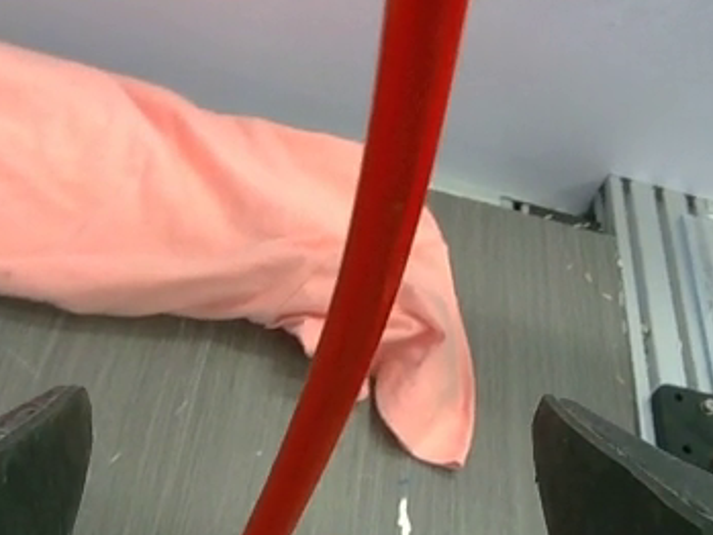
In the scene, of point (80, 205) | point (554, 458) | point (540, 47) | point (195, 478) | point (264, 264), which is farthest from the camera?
point (540, 47)

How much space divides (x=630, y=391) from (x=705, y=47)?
0.849 ft

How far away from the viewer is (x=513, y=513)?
1.553ft

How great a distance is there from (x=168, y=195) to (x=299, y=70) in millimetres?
176

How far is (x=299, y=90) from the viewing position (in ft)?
2.140

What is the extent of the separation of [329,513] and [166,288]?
0.525ft

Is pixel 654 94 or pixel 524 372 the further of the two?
pixel 654 94

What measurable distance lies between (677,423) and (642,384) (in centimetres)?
3.8

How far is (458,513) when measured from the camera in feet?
1.523

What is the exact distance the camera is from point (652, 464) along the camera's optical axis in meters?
0.105

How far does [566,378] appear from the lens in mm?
548

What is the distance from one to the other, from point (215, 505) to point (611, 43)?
435mm

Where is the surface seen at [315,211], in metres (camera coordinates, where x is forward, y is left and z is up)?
(0.537, 0.028, 0.037)

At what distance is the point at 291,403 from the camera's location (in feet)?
1.579

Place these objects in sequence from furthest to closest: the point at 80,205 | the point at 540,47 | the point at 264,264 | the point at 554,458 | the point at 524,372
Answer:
the point at 540,47 → the point at 524,372 → the point at 80,205 → the point at 264,264 → the point at 554,458

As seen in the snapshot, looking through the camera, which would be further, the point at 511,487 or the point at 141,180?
the point at 141,180

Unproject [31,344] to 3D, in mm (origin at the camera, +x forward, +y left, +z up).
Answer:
(462, 192, -45)

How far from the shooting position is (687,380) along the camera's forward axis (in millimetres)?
573

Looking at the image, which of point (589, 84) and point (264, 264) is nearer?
point (264, 264)

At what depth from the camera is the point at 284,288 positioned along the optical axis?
1.560 ft

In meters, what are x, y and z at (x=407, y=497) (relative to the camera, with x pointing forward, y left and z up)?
(0.462, -0.030, -0.134)

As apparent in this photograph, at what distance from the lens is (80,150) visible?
0.531 metres

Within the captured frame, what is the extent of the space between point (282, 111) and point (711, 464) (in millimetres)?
414
